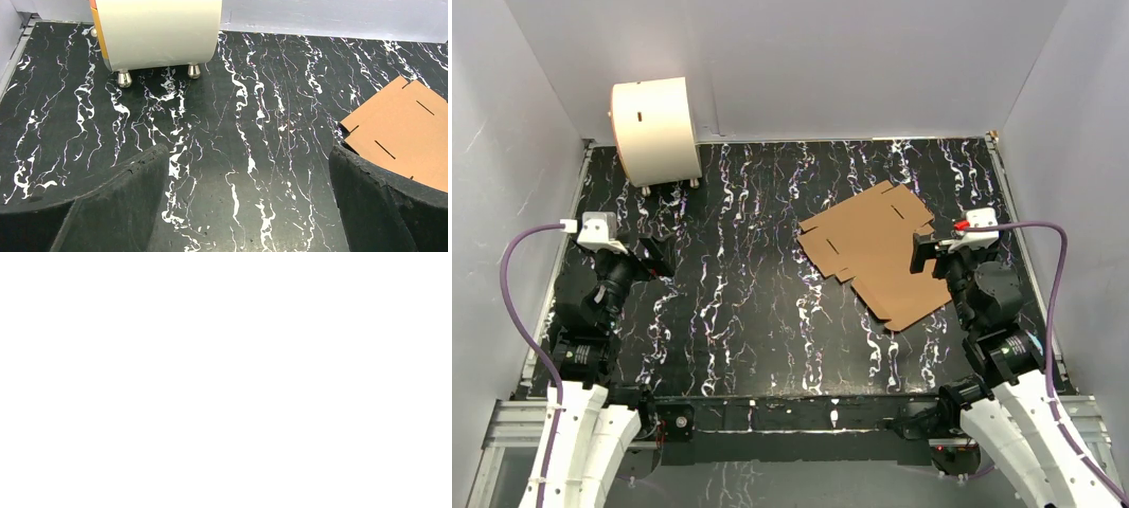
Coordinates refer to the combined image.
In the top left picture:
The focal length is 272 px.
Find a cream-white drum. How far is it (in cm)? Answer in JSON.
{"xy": [156, 13], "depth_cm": 37.1}
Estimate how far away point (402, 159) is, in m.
0.515
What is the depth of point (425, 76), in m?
0.703
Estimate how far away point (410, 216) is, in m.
0.074
